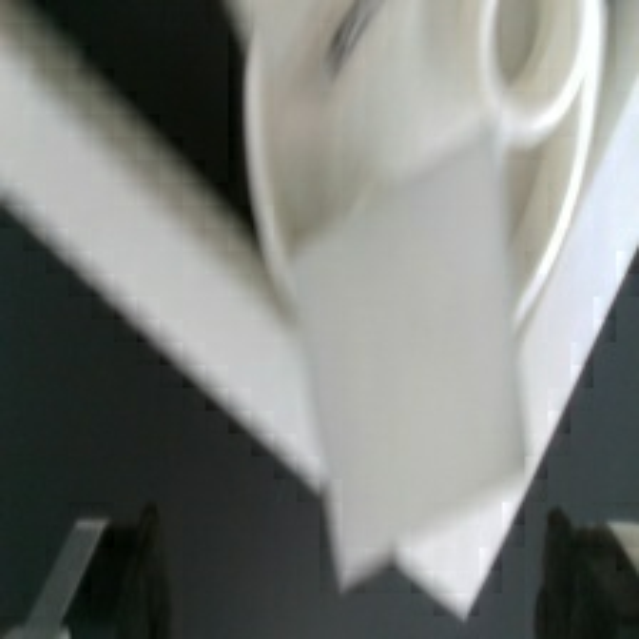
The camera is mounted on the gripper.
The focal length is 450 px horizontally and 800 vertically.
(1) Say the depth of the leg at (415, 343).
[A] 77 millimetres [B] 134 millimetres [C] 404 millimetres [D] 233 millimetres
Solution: A
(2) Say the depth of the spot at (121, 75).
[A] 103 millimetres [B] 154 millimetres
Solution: B
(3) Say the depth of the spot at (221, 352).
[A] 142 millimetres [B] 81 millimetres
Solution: A
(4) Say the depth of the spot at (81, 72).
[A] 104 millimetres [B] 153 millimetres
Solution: B
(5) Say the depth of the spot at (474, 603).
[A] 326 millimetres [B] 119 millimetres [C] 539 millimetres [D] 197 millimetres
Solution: D
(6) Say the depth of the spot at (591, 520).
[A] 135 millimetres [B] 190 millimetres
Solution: B
